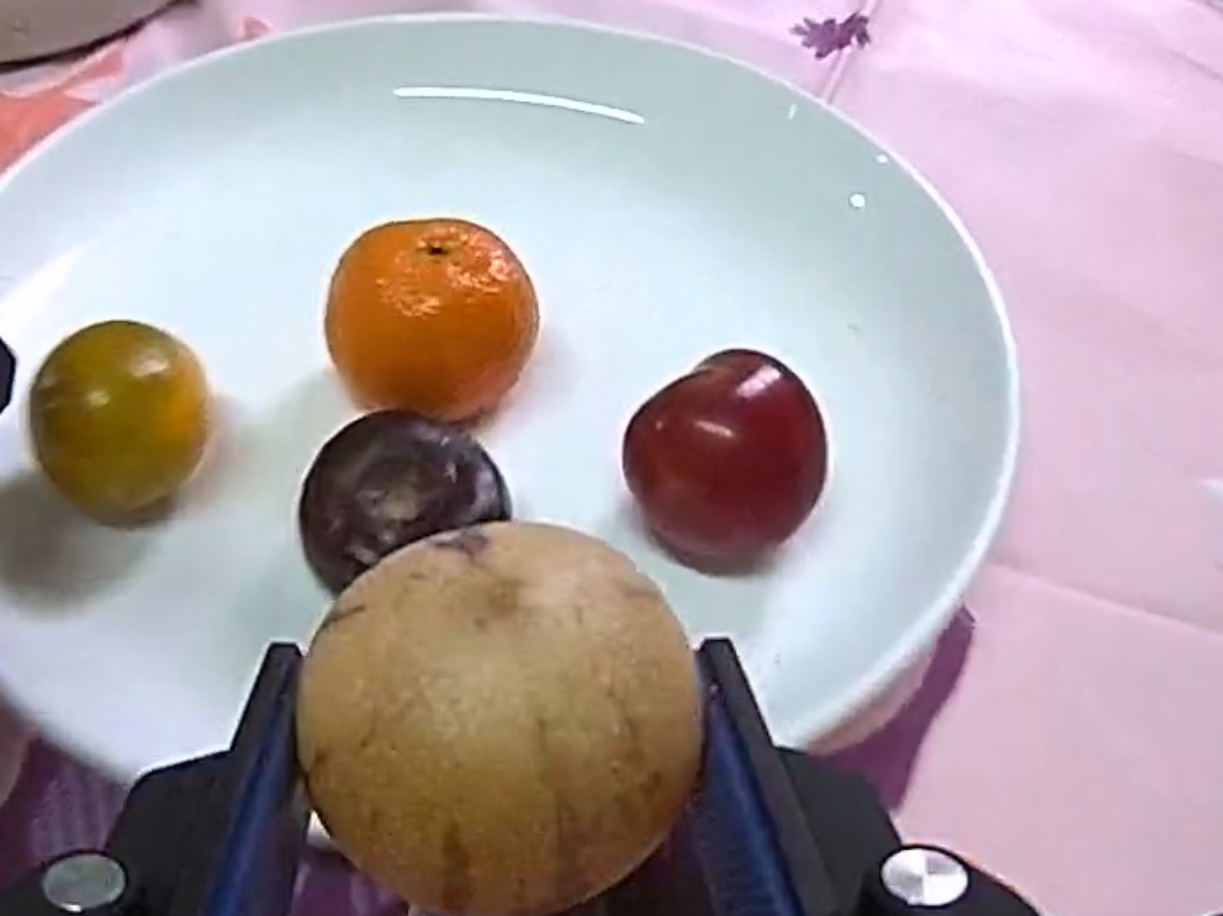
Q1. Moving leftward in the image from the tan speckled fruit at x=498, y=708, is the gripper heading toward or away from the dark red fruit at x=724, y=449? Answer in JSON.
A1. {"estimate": "away from"}

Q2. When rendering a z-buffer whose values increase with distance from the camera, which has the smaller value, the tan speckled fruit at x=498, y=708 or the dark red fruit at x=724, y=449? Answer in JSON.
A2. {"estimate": "the tan speckled fruit"}

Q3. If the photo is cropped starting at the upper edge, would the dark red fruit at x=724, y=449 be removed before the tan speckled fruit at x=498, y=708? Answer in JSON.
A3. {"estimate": "yes"}

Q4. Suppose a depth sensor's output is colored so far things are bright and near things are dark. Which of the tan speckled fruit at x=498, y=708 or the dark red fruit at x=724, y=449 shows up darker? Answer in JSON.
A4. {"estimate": "the tan speckled fruit"}

